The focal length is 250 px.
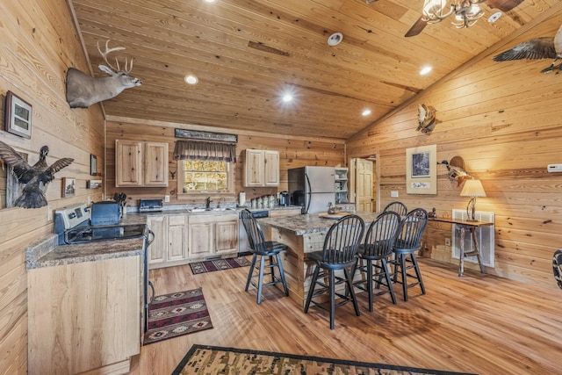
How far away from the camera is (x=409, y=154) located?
4914 millimetres

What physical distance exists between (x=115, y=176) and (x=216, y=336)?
131 inches

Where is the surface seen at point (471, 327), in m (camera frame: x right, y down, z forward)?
(1.79, 1.32, 2.40)

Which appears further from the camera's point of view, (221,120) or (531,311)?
(221,120)

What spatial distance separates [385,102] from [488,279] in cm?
341

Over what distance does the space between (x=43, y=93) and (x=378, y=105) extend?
500 cm

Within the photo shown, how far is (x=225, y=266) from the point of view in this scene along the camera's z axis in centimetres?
417

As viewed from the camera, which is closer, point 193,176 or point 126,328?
point 126,328

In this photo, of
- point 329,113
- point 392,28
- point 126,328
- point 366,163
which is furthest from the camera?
point 366,163

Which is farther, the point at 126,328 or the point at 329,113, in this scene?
the point at 329,113

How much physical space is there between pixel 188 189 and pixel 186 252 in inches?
49.7

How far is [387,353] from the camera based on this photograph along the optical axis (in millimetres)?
2023

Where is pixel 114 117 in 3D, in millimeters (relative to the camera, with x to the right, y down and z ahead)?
(-2825, -1193, 4328)

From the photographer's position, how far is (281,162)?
5832 millimetres

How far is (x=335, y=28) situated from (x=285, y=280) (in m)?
3.14

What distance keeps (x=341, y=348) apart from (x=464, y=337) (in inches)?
44.3

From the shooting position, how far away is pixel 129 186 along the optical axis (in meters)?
4.35

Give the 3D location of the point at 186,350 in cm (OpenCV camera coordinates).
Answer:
(-77, 133, 208)

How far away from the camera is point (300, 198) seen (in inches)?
213

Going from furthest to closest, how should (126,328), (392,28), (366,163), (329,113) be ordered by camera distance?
1. (366,163)
2. (329,113)
3. (392,28)
4. (126,328)

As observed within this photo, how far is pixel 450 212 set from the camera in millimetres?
4328

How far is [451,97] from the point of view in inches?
170

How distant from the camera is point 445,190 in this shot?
4.39 metres
